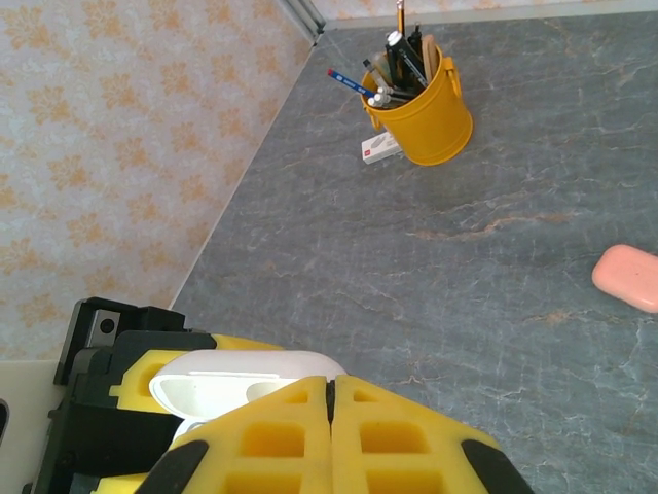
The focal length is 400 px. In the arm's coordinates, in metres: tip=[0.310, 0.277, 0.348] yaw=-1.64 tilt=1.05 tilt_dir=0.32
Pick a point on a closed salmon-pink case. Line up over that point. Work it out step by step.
Closed salmon-pink case: at (627, 278)
Where the gripper would land: (548, 434)
Error right in the picture ≈ 0.089 m
Error up in the picture ≈ 0.115 m
Picture right, in the arm's axes = (cos(yaw), sin(yaw)) = (cos(-1.64), sin(-1.64)) = (-0.069, -0.998)
Picture up, in the arm's axes = (-sin(yaw), cos(yaw)) = (0.998, -0.069)
Move = error right · picture right + error up · picture up = 0.089 · (-0.069, -0.998) + 0.115 · (0.998, -0.069) = (0.109, -0.097) m
New position = tip + move = (0.310, 0.277) + (0.109, -0.097) = (0.419, 0.180) m
Length of the move = √(0.109² + (-0.097)²) = 0.146 m
Lined up to begin with (within 0.02 m)? 0.146 ≥ 0.02, so no
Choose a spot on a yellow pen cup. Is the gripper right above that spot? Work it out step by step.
Yellow pen cup: at (422, 113)
Where the gripper would land: (548, 434)
Error right in the picture ≈ -0.041 m
Error up in the picture ≈ 0.306 m
Picture right, in the arm's axes = (cos(yaw), sin(yaw)) = (cos(-1.64), sin(-1.64)) = (-0.069, -0.998)
Picture up, in the arm's axes = (-sin(yaw), cos(yaw)) = (0.998, -0.069)
Move = error right · picture right + error up · picture up = -0.041 · (-0.069, -0.998) + 0.306 · (0.998, -0.069) = (0.308, 0.020) m
New position = tip + move = (0.310, 0.277) + (0.308, 0.020) = (0.618, 0.297) m
Length of the move = √(0.308² + 0.020²) = 0.309 m
Lined up (within 0.02 m)? 0.309 ≥ 0.02, so no
